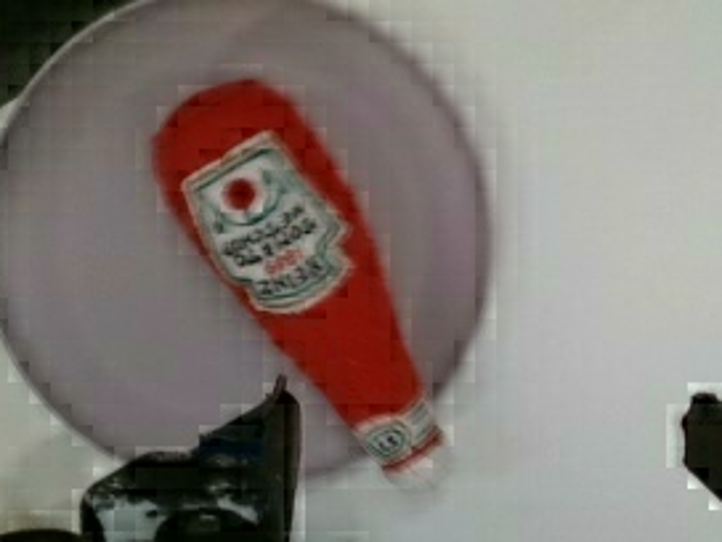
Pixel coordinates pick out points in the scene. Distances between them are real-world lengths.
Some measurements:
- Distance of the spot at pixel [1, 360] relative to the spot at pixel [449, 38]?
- Around 28.4 centimeters
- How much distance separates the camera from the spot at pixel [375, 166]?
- Around 41.4 centimeters
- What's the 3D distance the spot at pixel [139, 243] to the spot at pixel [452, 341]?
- Around 16.7 centimeters
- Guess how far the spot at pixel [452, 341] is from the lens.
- Around 41.3 centimeters
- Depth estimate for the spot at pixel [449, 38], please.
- Around 42.5 centimeters
